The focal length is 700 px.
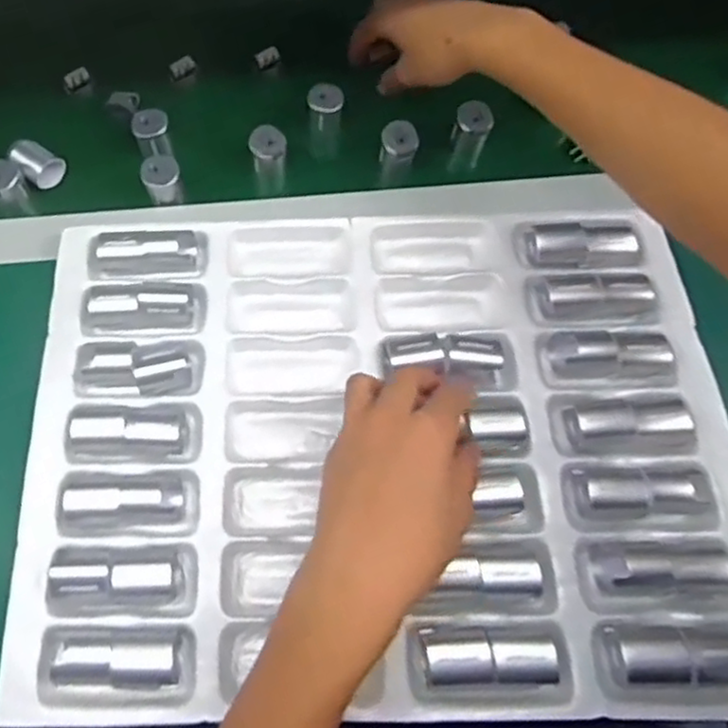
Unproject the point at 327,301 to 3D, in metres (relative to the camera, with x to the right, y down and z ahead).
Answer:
(-0.030, -0.051, 0.533)

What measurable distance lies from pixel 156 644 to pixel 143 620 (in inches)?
0.79

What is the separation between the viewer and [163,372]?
0.475 meters

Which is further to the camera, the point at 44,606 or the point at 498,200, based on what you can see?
the point at 498,200

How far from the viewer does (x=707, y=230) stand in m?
0.424

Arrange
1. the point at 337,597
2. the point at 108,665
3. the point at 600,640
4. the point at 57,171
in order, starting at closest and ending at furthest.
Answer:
1. the point at 337,597
2. the point at 108,665
3. the point at 600,640
4. the point at 57,171

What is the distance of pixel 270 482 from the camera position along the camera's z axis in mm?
488

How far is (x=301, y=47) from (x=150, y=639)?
98.2 centimetres

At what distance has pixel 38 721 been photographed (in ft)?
1.396

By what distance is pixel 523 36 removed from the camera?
1.470 feet

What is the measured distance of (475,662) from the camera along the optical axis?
45.1 centimetres

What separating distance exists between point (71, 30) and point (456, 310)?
1.738 ft

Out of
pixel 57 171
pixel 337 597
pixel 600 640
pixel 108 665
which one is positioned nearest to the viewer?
pixel 337 597

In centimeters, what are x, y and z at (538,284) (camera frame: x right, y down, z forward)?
(12.4, -6.4, 53.8)

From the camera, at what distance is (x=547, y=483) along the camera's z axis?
19.57 inches

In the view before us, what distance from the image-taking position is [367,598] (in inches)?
15.29

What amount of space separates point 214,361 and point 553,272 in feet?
0.849

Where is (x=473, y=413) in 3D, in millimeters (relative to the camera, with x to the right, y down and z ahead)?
(68, 26, 494)

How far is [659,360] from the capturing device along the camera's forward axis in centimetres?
51.4

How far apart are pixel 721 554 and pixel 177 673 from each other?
32.8 centimetres

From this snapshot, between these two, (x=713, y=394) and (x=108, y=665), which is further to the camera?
(x=713, y=394)

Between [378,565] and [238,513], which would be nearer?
[378,565]

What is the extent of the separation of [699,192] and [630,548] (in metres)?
0.213
